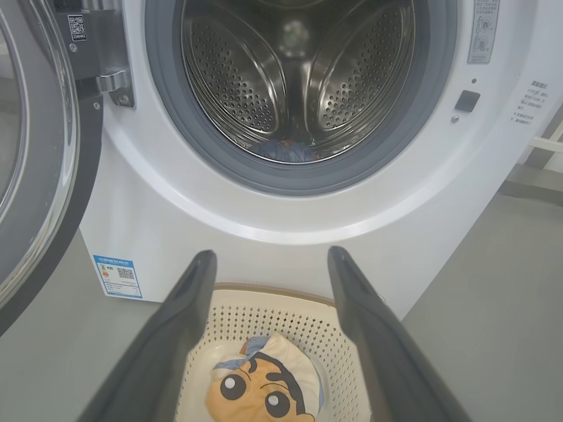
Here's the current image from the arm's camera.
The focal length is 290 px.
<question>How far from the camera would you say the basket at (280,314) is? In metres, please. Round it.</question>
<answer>~0.49 m</answer>
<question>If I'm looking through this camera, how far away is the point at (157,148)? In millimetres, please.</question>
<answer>~377 mm</answer>
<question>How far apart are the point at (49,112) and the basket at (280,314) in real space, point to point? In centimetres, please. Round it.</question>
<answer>~42 cm</answer>
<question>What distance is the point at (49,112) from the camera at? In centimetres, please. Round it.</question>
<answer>~20 cm</answer>
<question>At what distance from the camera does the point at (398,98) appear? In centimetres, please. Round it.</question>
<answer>~36 cm</answer>
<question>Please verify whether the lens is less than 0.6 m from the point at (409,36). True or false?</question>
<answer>true</answer>
